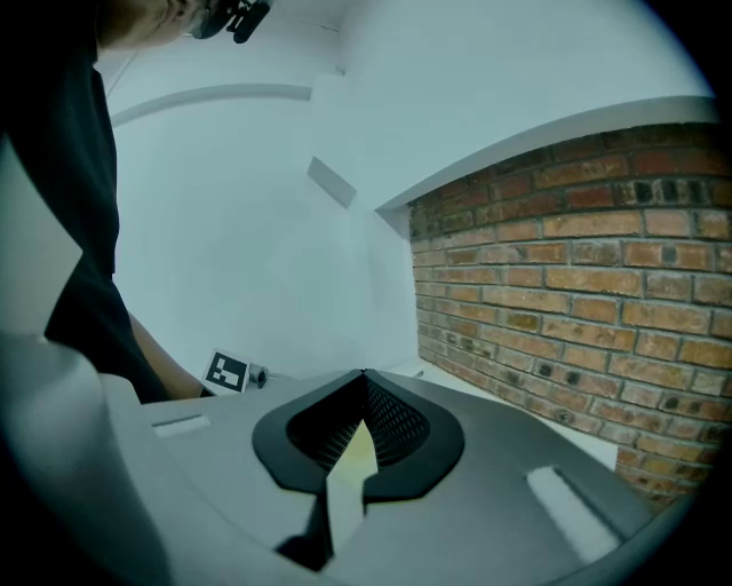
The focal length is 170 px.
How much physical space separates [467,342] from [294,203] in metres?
0.85

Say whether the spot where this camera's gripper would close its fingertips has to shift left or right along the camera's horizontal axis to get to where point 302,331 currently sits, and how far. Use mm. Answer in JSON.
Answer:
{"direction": "left", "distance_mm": 271}

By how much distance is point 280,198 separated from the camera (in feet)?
2.04

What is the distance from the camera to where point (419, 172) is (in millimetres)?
407

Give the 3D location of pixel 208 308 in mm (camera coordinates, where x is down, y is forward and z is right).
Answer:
(82, 529, -615)

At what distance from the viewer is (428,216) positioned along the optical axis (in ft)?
1.98

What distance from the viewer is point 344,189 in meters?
0.64

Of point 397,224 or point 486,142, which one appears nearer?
point 486,142

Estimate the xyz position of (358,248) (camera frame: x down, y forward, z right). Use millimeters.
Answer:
(-158, 699, -37)

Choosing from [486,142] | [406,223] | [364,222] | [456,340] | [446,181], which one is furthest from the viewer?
[406,223]

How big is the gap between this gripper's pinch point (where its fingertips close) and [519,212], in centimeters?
50.7

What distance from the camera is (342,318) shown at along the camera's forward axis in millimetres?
774

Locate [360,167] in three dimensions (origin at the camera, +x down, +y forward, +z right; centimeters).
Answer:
(-47.3, 60.4, -2.7)

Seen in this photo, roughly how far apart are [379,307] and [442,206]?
442mm

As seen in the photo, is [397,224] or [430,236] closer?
[430,236]

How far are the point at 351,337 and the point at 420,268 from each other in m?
0.44

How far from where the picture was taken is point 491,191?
0.38m

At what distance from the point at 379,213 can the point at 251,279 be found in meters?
0.57

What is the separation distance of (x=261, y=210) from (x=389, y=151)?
526 millimetres

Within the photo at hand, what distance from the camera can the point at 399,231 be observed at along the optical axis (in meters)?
0.70

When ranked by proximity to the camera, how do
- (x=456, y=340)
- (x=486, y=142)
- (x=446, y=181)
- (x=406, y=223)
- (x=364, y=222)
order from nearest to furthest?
(x=486, y=142) → (x=446, y=181) → (x=456, y=340) → (x=364, y=222) → (x=406, y=223)

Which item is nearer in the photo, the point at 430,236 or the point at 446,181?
the point at 446,181

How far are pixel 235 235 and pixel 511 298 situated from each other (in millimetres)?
944

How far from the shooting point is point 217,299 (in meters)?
0.55

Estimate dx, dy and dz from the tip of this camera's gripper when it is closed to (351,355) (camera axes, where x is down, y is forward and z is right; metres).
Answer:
(0.277, 0.698, -0.070)

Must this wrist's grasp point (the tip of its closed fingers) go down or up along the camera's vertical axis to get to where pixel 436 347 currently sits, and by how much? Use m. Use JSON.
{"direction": "down", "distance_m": 0.193}

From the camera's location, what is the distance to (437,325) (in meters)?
0.64
